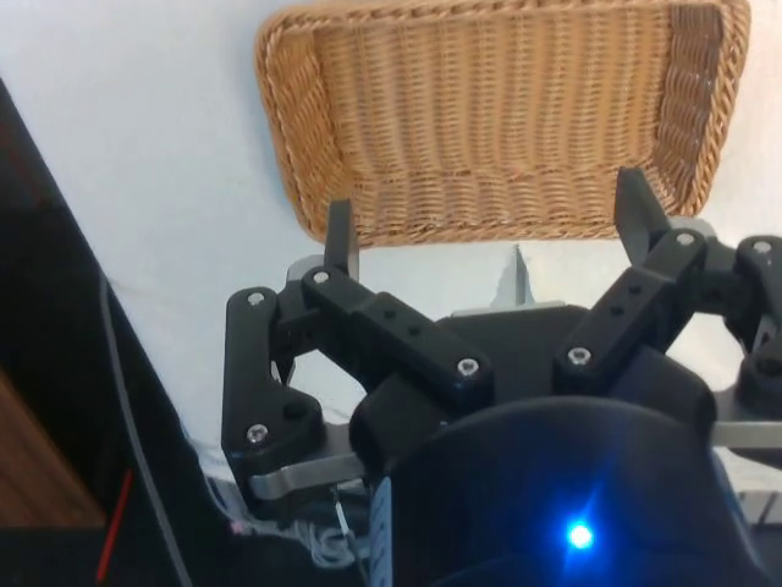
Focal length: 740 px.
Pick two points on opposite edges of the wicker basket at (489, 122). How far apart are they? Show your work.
Physical size ≈ 29.7 cm
Edge pixels: (269, 123), (728, 123)
Apparent size = 728 - 269 = 459 px
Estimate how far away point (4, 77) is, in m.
0.548
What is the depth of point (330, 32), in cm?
49.7
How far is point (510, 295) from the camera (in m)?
0.688
